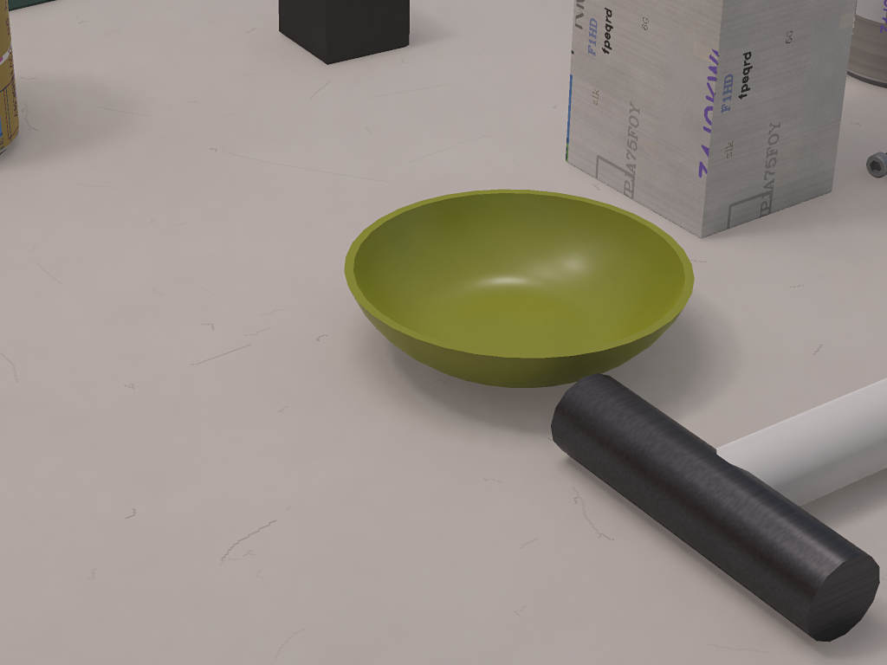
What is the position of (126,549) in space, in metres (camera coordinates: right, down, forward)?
(-0.090, 0.062, 0.585)

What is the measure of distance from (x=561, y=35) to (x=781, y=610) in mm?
421

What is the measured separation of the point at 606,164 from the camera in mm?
786

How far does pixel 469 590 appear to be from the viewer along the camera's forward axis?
571 millimetres

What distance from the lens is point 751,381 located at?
0.669 meters

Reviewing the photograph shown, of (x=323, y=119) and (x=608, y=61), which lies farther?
(x=323, y=119)

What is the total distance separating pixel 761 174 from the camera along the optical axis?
2.487 feet

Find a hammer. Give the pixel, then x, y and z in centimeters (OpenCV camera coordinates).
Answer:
[743,492], at (8.3, 4.4, 56.9)

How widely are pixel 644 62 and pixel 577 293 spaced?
0.326ft

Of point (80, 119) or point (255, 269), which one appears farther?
point (80, 119)

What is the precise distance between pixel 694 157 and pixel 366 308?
6.24 inches

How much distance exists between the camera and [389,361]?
676 millimetres

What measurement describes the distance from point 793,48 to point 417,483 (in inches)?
9.18

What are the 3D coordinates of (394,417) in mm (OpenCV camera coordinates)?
(-15, 27, 647)

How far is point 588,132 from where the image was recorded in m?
0.789

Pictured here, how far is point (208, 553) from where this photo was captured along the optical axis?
0.584 meters

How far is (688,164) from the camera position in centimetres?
74.6
